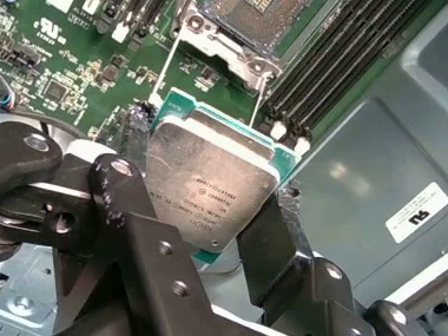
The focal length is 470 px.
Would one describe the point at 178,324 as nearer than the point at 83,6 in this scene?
Yes

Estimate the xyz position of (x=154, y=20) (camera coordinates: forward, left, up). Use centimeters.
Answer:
(27.5, 4.1, 8.6)

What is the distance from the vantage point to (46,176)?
0.338 ft

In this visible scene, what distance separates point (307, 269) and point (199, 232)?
0.043 metres

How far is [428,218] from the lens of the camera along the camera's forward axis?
21.9 centimetres

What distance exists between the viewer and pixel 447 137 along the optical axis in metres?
0.236

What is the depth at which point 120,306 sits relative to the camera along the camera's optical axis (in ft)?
0.260

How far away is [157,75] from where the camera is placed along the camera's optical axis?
0.967ft

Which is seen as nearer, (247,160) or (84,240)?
(84,240)

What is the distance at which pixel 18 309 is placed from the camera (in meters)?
0.282

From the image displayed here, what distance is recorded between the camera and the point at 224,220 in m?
0.151

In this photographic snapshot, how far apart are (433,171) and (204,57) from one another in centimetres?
14.4

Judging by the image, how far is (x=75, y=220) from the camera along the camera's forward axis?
108mm

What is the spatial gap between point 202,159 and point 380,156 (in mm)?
159

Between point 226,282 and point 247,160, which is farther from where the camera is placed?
point 226,282

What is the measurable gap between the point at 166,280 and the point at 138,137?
2.57 inches

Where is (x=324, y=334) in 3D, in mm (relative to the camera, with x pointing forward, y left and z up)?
(95, -20, -34)
